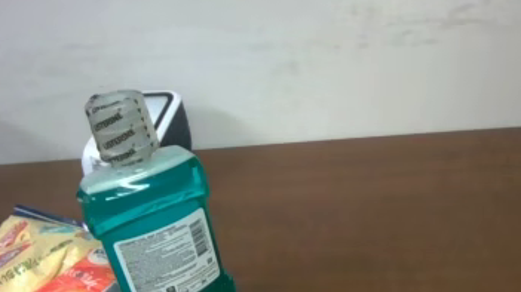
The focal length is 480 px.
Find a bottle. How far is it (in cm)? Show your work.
Pixel: (141, 196)
Opposite edges: (97, 237), (207, 193)
Apparent size = √((207 − 97)² + (237 − 193)²) = 118 px
True size ≈ 6.9 cm
Distance = focal length × true size / apparent size = 480 × 6.9 / 118 = 28.1 cm
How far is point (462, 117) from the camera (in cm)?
61.0
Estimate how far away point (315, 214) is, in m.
0.477
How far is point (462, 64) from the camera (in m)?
0.577
